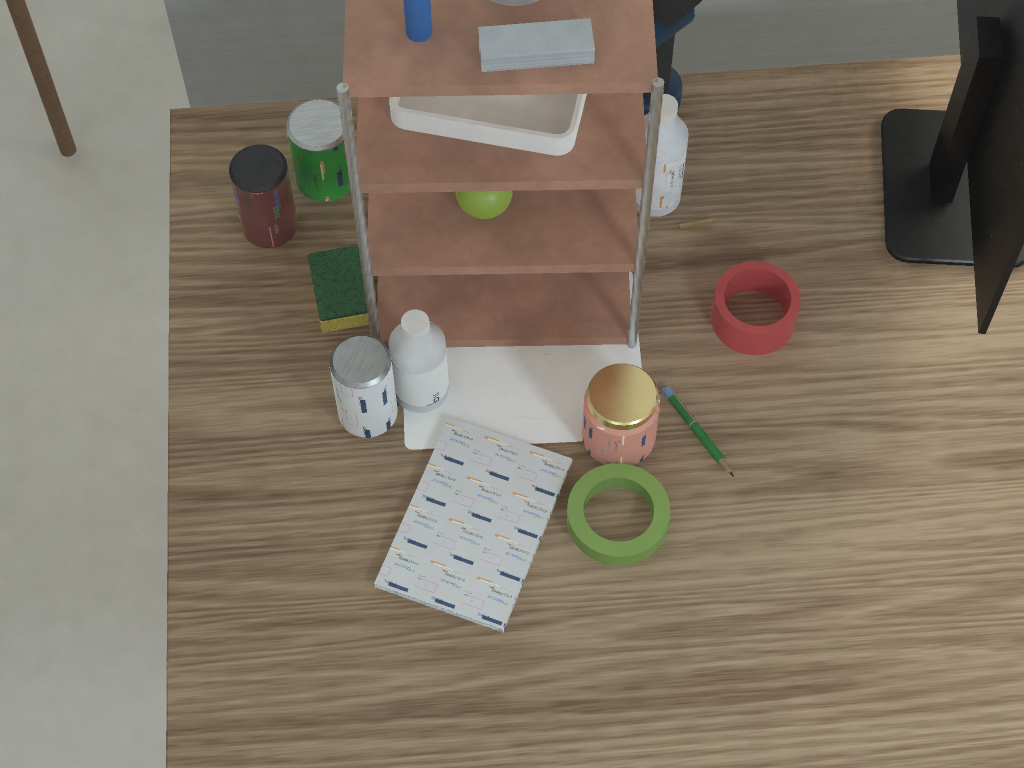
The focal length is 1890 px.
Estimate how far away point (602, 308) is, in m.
2.162
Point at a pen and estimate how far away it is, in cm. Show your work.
Pixel: (696, 428)
Endpoints: (665, 388), (733, 476)
Size in the image = sqrt((733 - 665)**2 + (476 - 388)**2) = 111 px
Real size ~ 12.8 cm
Distance from the camera = focal length * real size / size in the image = 1890 * 12.8 / 111 = 217.9 cm
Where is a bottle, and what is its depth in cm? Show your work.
Pixel: (419, 363)
Endpoints: (392, 363), (446, 359)
Size in the image = sqrt((446 - 392)**2 + (363 - 359)**2) = 54 px
Real size ~ 5.8 cm
Distance from the camera = focal length * real size / size in the image = 1890 * 5.8 / 54 = 203.0 cm
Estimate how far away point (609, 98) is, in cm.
192.2
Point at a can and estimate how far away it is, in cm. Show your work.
Pixel: (263, 195)
Endpoints: (236, 201), (291, 190)
Size in the image = sqrt((291 - 236)**2 + (201 - 190)**2) = 56 px
Real size ~ 6.3 cm
Distance from the camera = focal length * real size / size in the image = 1890 * 6.3 / 56 = 212.6 cm
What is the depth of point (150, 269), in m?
3.136
